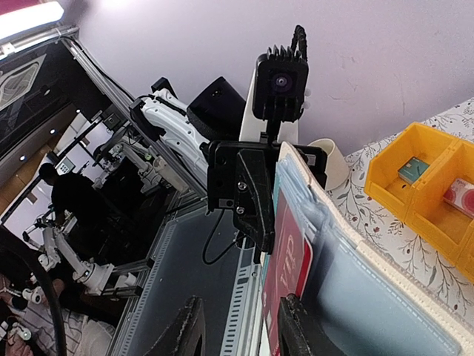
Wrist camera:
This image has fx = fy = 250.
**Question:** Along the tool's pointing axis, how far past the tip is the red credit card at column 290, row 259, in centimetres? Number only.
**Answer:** 1.7

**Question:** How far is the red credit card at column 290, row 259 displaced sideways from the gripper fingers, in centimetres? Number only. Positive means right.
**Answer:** 2.2

